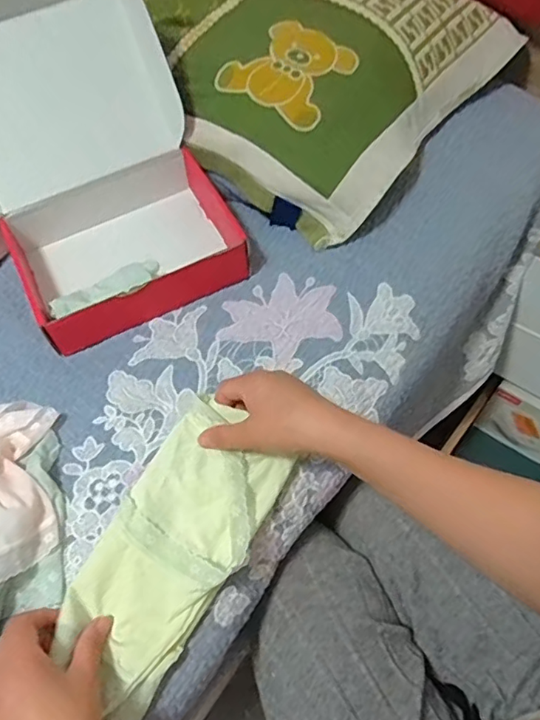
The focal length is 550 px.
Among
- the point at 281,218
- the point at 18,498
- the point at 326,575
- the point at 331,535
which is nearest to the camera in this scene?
the point at 18,498

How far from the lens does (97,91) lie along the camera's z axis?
0.572 metres

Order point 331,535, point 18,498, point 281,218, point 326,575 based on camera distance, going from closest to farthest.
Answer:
1. point 18,498
2. point 326,575
3. point 331,535
4. point 281,218

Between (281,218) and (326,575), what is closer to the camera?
(326,575)

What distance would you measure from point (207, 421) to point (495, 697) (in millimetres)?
328

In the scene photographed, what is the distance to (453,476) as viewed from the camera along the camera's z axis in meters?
0.368

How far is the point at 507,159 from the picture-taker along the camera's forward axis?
68.1 cm

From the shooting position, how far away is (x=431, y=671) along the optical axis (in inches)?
18.76

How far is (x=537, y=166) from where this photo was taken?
0.686 m

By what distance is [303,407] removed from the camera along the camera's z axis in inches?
15.86

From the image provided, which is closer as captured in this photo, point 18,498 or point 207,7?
point 18,498

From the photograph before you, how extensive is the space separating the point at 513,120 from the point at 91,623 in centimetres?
71.5

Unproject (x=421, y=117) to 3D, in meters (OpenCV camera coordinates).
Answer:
(0.160, -0.252, 0.646)

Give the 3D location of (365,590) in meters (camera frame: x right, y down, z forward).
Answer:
(0.086, 0.209, 0.469)

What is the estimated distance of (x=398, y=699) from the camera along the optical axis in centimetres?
40.7

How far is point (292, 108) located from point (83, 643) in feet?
1.600

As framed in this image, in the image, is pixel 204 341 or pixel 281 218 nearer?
pixel 204 341

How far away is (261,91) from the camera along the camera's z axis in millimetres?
571

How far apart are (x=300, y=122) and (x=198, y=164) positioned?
0.357ft

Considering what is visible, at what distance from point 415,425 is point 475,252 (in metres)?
0.211

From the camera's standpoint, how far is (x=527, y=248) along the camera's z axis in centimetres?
68.4

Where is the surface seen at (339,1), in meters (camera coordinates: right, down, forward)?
(0.067, -0.350, 0.619)

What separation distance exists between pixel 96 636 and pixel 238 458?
0.172m
